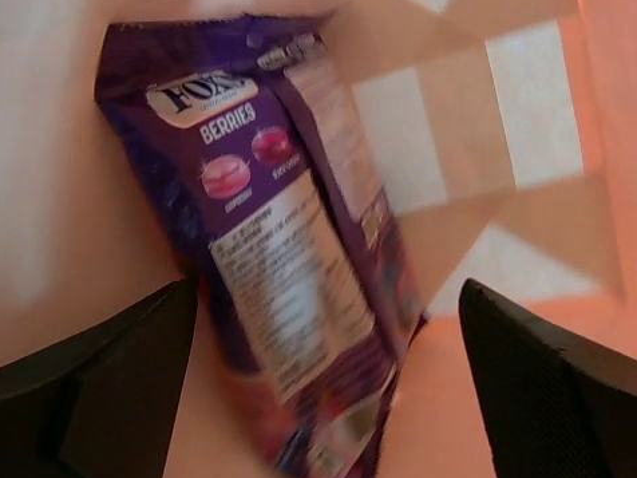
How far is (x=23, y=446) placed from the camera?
0.07m

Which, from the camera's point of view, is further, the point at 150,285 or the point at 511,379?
the point at 150,285

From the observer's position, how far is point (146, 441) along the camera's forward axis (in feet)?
0.36

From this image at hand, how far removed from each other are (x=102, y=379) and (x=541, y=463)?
0.08 m

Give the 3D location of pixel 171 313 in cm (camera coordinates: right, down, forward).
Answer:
(-3.5, 1.8, 12.8)

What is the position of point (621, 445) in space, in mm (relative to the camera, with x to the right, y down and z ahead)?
(38, 26, 65)

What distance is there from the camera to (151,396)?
114 millimetres

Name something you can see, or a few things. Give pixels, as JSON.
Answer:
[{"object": "purple berry snack", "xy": [292, 288]}]

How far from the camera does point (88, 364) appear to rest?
87mm

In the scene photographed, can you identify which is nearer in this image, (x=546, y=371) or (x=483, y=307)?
(x=546, y=371)

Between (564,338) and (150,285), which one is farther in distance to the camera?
(150,285)

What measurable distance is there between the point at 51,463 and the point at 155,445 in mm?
45

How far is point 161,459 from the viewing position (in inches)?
4.80

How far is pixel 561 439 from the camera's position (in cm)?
8.3

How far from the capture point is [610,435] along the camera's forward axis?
0.07 m

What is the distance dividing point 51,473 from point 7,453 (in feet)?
0.04

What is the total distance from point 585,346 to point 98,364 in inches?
3.26

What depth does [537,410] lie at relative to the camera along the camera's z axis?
0.09 m
